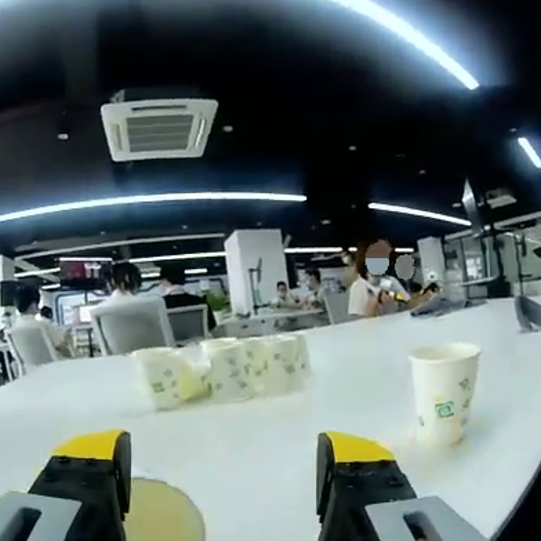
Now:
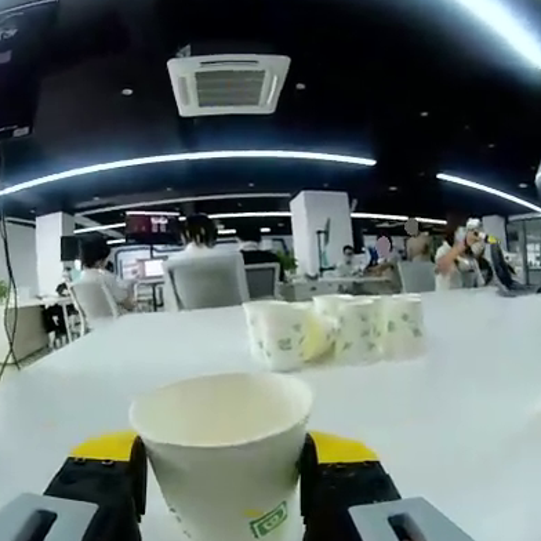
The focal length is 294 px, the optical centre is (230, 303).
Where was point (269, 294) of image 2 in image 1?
[198, 335]
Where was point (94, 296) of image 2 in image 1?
[33, 341]
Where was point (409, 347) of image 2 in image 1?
[284, 383]
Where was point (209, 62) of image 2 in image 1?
[140, 108]
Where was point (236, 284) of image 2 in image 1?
[160, 328]
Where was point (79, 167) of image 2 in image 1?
[18, 211]
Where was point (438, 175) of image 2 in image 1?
[370, 205]
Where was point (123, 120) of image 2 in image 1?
[60, 164]
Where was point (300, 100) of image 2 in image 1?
[230, 141]
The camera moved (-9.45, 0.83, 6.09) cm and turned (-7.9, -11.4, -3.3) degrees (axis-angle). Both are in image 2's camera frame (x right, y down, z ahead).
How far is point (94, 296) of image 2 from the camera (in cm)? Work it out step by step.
Match in image 1: (33, 341)
Lens distortion: too large to triangulate
Estimated depth ≈ 189.9 cm
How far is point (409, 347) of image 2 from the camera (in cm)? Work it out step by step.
Match in image 1: (284, 383)
Lens distortion: too large to triangulate
Estimated depth ≈ 35.9 cm
